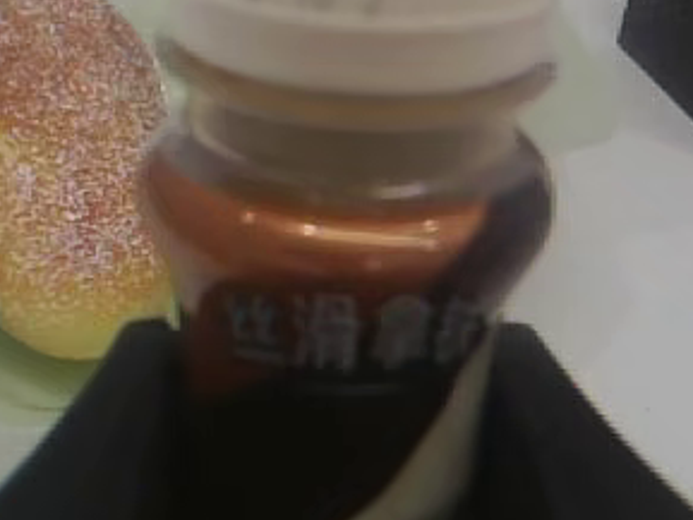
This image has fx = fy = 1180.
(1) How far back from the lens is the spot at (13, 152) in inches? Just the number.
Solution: 9.2
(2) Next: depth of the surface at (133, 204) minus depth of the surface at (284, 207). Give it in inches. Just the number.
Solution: 5.6
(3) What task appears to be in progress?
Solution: Grasping a bottle with the gripper
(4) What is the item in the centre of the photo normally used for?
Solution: Holding a drink
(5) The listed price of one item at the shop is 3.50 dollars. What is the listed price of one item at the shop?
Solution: 3.50 dollars
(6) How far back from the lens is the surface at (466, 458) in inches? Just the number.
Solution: 4.2
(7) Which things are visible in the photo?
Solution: Bottle, rounded yellow and reddish-brown item, black gripper fingers, pale surface
